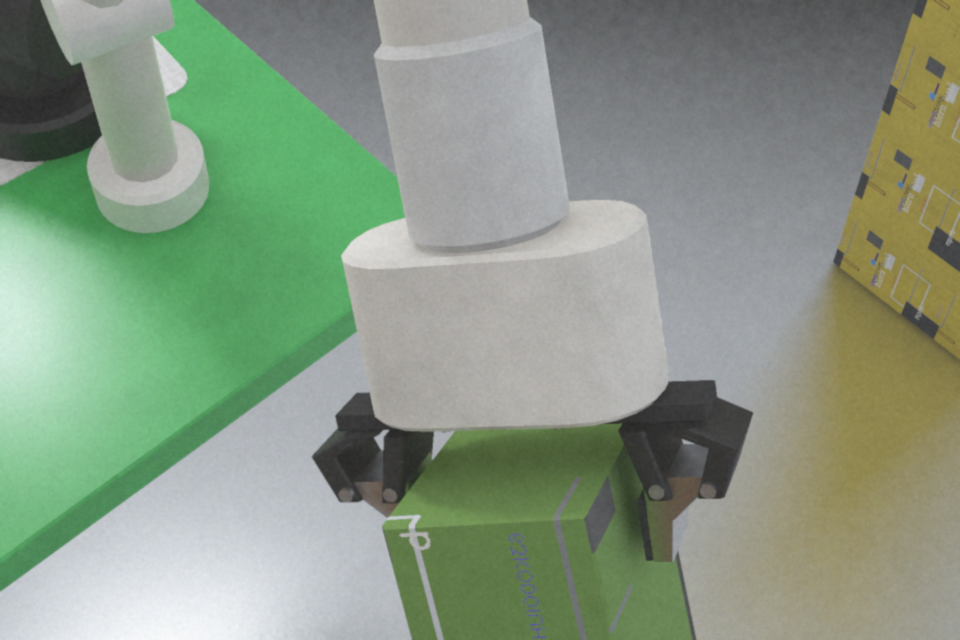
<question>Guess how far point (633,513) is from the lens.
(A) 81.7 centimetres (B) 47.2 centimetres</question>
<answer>B</answer>
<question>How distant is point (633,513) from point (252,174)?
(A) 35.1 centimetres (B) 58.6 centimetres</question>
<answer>B</answer>
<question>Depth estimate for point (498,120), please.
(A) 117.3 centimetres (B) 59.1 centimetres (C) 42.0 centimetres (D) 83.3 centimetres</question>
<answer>C</answer>
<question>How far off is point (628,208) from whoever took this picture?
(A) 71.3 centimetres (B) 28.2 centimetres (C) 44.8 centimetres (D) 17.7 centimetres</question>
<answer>C</answer>
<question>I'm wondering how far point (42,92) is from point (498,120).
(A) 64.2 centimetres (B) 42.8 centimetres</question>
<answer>A</answer>
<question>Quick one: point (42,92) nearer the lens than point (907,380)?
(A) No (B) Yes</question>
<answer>B</answer>
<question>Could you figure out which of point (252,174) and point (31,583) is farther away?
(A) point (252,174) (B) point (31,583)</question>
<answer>B</answer>
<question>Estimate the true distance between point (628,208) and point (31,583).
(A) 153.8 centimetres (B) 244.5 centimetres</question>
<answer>A</answer>
